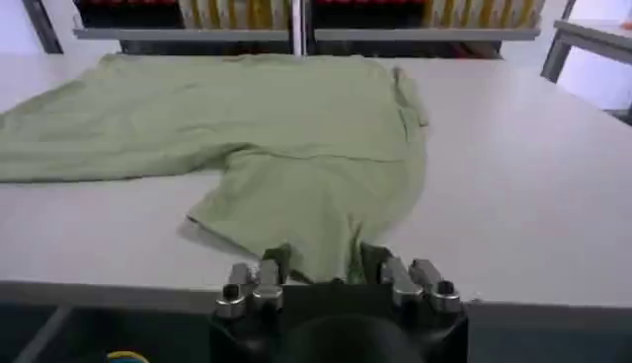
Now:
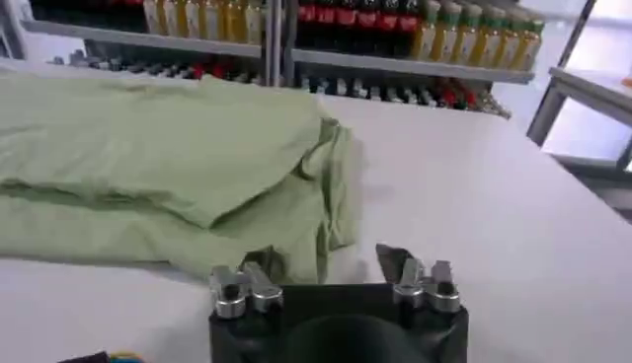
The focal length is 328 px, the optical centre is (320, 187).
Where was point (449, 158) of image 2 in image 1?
[475, 92]
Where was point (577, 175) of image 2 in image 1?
hidden
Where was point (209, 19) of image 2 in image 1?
[239, 10]
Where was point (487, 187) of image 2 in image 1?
[506, 107]
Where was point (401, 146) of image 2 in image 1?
[437, 88]
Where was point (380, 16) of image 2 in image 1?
out of view
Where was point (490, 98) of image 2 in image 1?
[499, 57]
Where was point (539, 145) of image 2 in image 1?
hidden
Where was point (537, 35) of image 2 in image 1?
out of view
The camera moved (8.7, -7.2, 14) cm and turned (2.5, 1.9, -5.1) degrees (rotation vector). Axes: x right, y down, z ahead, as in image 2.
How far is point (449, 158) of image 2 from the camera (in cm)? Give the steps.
Match in image 1: (475, 92)
Lens distortion: small
Without the rotation = (475, 92) rotated by (-2.5, -1.9, 5.1) degrees = (467, 122)
Shift in y = 122 - 158 = -36 px
Pixels from centre = 122 - 187 = -65 px
Depth = (focal length × move down - pixels from centre × move ahead) / shift = (328 × (-7.2) - (-65) × 14) / (-36) = (-2361.6 - (-910)) / (-36) = -1451.6 / (-36) = 40.3 cm
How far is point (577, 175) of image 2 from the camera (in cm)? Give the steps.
Match in image 1: hidden, so can't triangulate
Depth ≈ 212.6 cm
